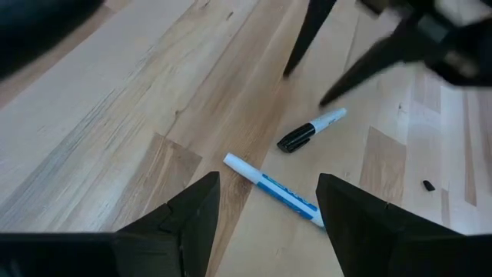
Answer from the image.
Suppose the black-capped white marker at (312, 130) is slid to the right in the camera's view while the gripper stays still. Relative to the gripper, is the black-capped white marker at (312, 130) moving toward it or away from it?

Away from it.

A scanner reads this picture one horizontal line at a time, beginning with the bottom line. Which of the blue marker at (277, 189) or the black-capped white marker at (312, 130) does it reach first?

The blue marker.

